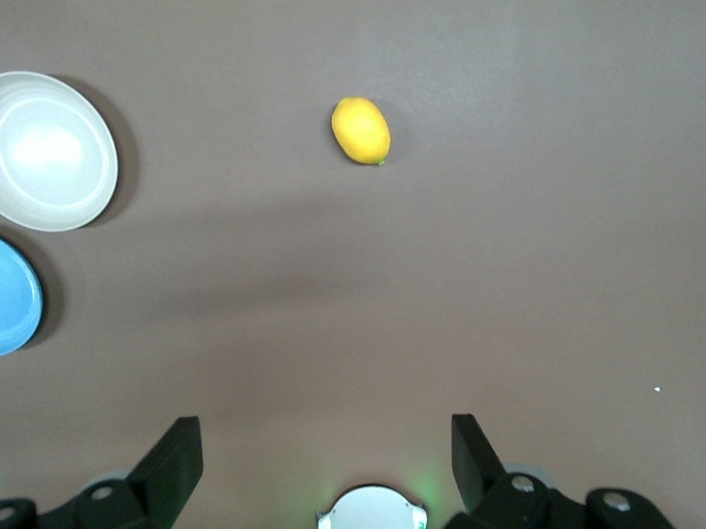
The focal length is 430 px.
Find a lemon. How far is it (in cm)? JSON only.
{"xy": [361, 131], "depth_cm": 50.9}
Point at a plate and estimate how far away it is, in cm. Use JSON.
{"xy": [57, 148], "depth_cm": 56.5}
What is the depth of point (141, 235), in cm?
60.6
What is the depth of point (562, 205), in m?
0.60
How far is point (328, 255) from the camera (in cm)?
61.6
